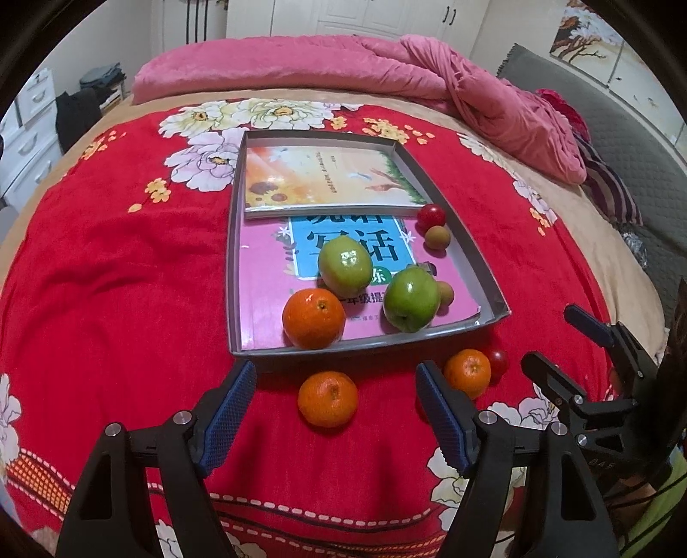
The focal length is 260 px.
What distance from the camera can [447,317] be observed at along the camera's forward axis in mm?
221

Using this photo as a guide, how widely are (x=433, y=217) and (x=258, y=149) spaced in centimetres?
23.6

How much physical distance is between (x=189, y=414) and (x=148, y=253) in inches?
7.92

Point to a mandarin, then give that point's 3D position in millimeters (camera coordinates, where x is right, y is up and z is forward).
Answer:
[314, 318], at (-14, -14, 156)

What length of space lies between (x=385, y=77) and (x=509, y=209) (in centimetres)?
52.2

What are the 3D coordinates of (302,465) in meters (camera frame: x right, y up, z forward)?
(-0.023, -0.110, 0.144)

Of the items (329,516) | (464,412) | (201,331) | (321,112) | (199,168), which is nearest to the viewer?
(464,412)

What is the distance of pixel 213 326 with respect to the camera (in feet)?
0.59

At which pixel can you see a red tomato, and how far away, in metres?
[432, 216], 0.262 metres

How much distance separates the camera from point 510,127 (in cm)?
48.0

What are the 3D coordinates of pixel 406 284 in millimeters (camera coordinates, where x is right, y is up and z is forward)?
(49, 7, 186)

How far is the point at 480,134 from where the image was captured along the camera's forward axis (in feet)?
1.86

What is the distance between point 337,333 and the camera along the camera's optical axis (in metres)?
0.17

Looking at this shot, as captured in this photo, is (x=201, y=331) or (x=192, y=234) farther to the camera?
(x=192, y=234)

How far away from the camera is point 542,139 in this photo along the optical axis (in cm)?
48.3

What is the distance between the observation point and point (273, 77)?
480mm

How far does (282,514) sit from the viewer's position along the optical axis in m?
0.12

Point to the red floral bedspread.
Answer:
[107, 258]

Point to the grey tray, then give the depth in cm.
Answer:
(468, 241), 24.9 cm

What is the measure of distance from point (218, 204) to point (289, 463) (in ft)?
0.80

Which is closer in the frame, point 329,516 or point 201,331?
point 329,516
